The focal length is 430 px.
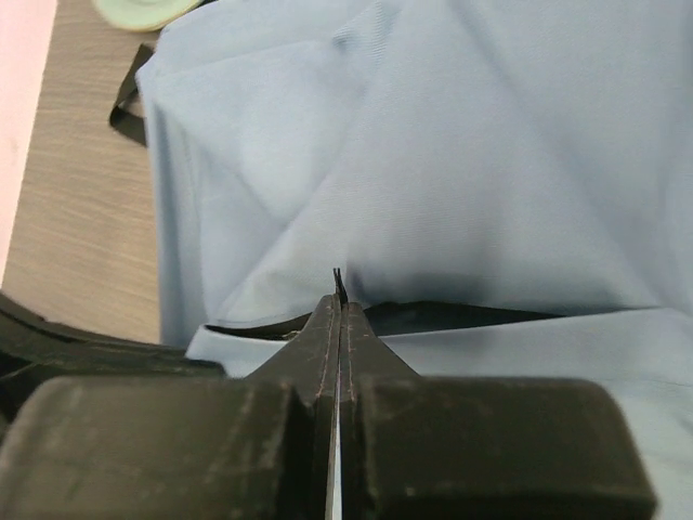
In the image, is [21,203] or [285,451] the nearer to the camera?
[285,451]

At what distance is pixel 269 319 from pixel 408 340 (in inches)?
2.35

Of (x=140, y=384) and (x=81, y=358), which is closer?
(x=140, y=384)

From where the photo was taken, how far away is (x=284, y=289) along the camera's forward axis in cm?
17.7

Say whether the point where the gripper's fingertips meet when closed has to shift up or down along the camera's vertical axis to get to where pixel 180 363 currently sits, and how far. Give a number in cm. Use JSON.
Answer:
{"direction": "down", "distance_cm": 3.1}

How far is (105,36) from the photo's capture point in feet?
1.41

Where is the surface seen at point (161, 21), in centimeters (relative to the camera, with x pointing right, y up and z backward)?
(-16.2, 20.7, -36.4)

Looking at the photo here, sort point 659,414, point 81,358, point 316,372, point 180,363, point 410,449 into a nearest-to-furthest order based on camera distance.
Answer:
point 410,449 → point 316,372 → point 659,414 → point 81,358 → point 180,363

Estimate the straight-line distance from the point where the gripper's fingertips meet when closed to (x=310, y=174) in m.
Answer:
0.06

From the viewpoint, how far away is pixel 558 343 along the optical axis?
0.15m

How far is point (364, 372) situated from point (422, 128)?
0.355 ft

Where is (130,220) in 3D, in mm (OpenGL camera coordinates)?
(-204, 37, -395)

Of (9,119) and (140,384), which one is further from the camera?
(9,119)

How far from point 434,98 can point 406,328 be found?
92 millimetres

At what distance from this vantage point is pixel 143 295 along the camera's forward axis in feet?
1.25

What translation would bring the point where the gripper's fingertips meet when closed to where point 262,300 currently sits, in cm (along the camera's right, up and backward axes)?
(-3.4, 0.0, -3.3)

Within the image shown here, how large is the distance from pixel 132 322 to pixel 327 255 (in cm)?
29.2

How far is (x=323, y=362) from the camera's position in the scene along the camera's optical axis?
9.0 centimetres

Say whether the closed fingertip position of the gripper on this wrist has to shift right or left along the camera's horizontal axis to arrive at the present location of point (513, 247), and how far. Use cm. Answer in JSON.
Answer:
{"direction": "right", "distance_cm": 6.2}

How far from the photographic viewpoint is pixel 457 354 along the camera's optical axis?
163mm

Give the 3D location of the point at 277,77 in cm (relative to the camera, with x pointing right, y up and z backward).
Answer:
(-3.3, 8.4, -19.6)

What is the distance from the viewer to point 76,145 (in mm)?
438

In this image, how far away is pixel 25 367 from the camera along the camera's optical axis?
157mm

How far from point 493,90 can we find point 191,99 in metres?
0.14

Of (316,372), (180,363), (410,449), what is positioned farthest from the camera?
(180,363)

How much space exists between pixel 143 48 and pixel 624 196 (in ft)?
1.40

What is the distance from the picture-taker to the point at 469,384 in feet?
0.11
